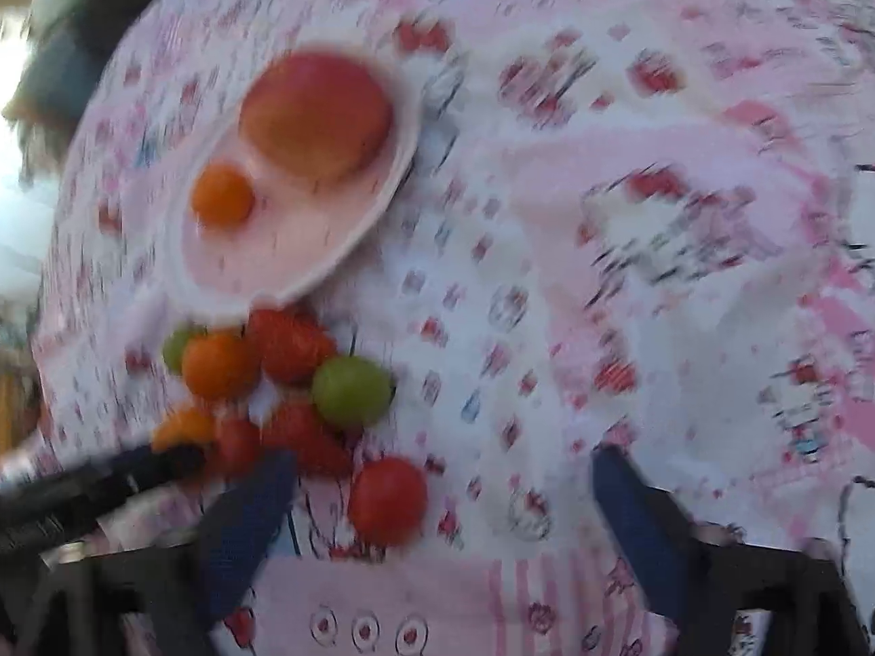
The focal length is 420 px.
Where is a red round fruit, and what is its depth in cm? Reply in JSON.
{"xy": [387, 500], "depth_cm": 14.1}
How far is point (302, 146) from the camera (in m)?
0.184
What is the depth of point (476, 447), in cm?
15.5
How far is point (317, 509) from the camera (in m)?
0.170
